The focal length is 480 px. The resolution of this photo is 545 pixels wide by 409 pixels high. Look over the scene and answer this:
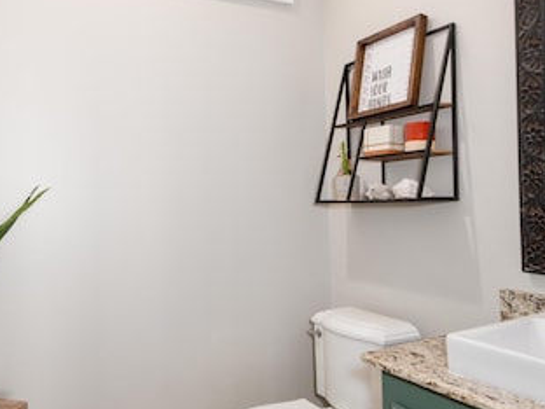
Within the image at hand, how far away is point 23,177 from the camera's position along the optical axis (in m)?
1.66

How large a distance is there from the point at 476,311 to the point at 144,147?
134cm

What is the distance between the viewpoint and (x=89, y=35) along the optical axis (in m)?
1.76

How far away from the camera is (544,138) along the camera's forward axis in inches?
55.9

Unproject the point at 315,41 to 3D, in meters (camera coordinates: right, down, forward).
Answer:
(0.20, -0.79, 2.29)

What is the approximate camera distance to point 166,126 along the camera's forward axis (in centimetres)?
192

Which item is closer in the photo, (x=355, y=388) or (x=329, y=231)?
(x=355, y=388)

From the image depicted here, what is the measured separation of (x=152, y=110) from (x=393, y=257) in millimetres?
1141

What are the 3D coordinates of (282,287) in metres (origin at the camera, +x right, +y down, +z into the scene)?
(0.04, 0.38, 2.21)

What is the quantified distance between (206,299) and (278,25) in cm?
128

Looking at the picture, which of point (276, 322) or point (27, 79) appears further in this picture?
point (276, 322)

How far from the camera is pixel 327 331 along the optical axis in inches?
74.9

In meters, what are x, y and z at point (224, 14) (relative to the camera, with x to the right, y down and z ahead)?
(-0.22, -0.83, 2.04)

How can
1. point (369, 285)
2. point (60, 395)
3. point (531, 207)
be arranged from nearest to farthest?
point (531, 207), point (60, 395), point (369, 285)

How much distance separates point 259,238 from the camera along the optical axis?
2150 mm

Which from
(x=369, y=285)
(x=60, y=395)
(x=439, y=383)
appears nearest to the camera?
(x=439, y=383)

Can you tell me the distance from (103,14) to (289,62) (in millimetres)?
854

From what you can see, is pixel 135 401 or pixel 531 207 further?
pixel 135 401

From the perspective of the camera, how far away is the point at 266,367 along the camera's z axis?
7.15ft

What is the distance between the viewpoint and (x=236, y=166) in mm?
2086

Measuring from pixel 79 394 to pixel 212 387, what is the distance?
1.79 ft

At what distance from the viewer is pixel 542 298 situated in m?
1.47

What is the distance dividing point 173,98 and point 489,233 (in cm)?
128
